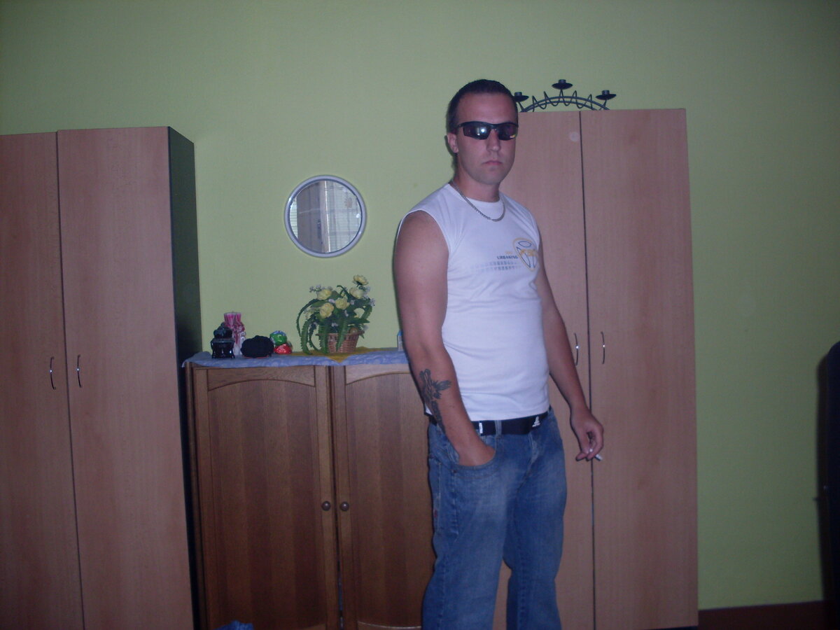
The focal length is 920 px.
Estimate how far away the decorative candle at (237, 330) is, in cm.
352.6
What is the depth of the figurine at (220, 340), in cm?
334.7
